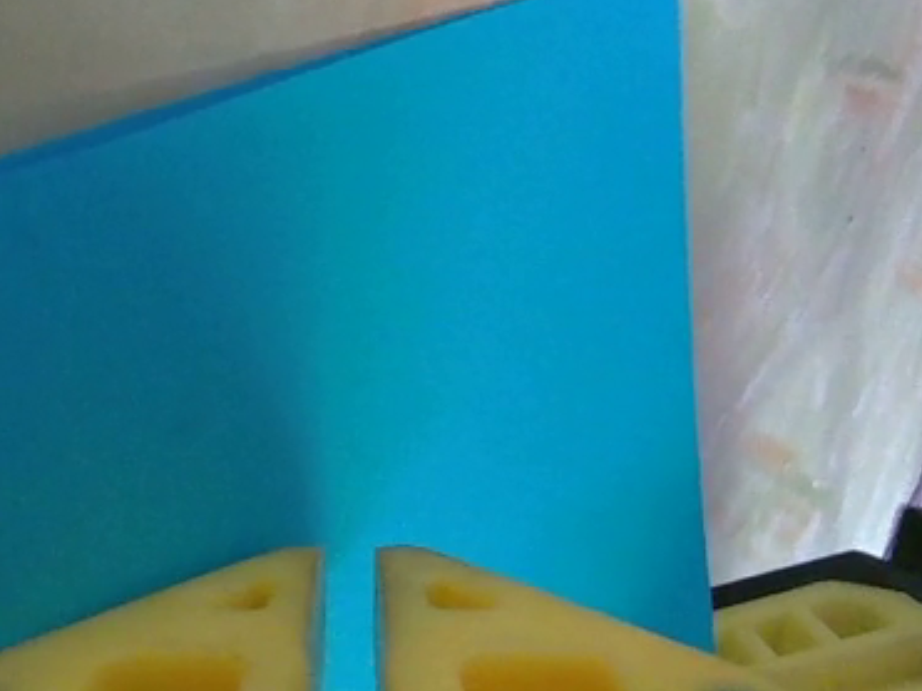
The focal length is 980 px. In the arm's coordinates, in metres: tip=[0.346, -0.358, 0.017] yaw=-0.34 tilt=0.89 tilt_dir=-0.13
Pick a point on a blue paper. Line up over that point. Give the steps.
Blue paper: at (349, 304)
Where the gripper would land: (342, 531)
Gap right in the picture ≈ 0.001 m
Gap up in the picture ≈ 0.024 m
Picture right, in the arm's axes = (cos(yaw), sin(yaw)) = (cos(-0.34), sin(-0.34)) = (0.943, -0.333)
Picture up, in the arm's axes = (-sin(yaw), cos(yaw)) = (0.333, 0.943)
Move = gap right × picture right + gap up × picture up = 0.001 × (0.943, -0.333) + 0.024 × (0.333, 0.943) = (0.009, 0.022) m
Goal = tip + move = (0.346, -0.358) + (0.009, 0.022) = (0.355, -0.336) m
Distance to move = √(0.009² + 0.022²) = 0.024 m
Lined up before the move (within 0.02 m)? 0.024 ≥ 0.02, so no
